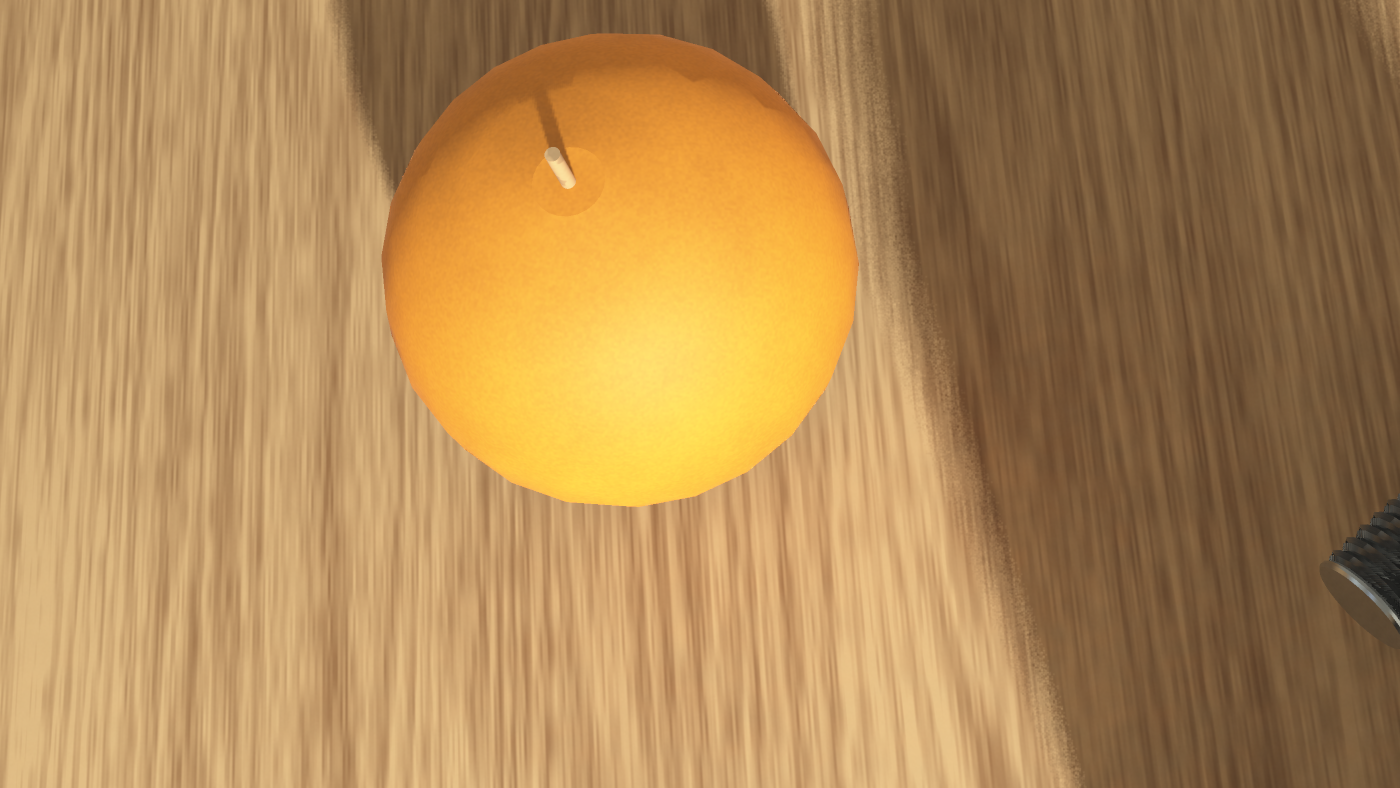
**Question:** How far does the spot at pixel column 590, row 245 lie from the point of view of this shot? Reply in plain English.
**Answer:** The distance between the lens and the spot at pixel column 590, row 245 is 30.6cm.

**Question:** Along the viewing direction, how far away is the spot at pixel column 603, row 251? Reply in plain English.
**Answer:** From where the picture was taken, the spot at pixel column 603, row 251 is about 30.6cm away.

**Question:** what depth is the spot at pixel column 662, row 372 at
Reply in plain English.
**Answer:** The camera's distance to the spot at pixel column 662, row 372 comes out to 30.9cm.

**Question:** What's the range from the camera to the spot at pixel column 502, row 487? Reply in plain English.
**Answer:** In camera coordinates, the spot at pixel column 502, row 487 has a depth of 37.8cm.

**Question:** please estimate depth for the spot at pixel column 624, row 523
Reply in plain English.
**Answer:** The camera depth at the spot at pixel column 624, row 523 is 37.1cm.

**Question:** How far back from the lens is the spot at pixel column 595, row 516? Reply in plain English.
**Answer:** In this image, the depth of the spot at pixel column 595, row 516 is roughly 37.3cm.

**Question:** Find the distance between the spot at pixel column 595, row 516 and the spot at pixel column 502, row 487. Reply in plain English.
**Answer:** The distance of the spot at pixel column 595, row 516 from the spot at pixel column 502, row 487 is about 2.0cm.

